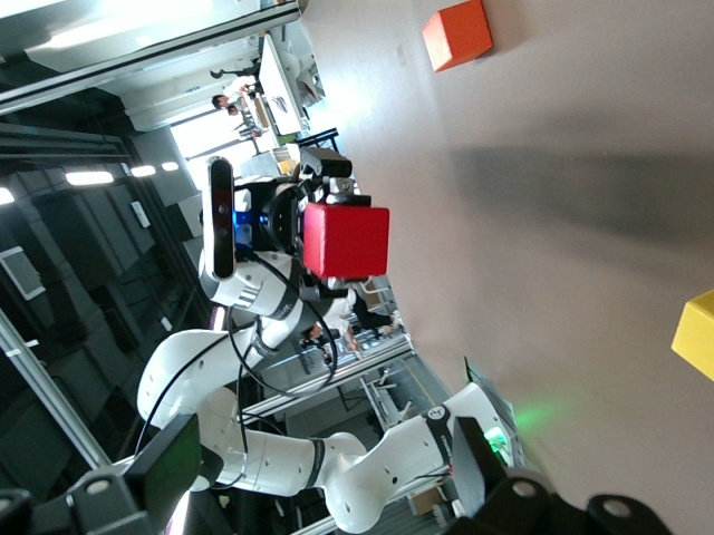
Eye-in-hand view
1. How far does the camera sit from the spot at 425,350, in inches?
Approx. 52.4 in.
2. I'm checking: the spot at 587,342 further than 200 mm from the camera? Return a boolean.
True
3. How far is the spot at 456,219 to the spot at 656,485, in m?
Approx. 0.433 m.
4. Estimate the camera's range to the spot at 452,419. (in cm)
Approx. 86.7 cm.
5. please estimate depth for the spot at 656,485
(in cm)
Approx. 45.9 cm.
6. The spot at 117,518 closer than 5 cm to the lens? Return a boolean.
False
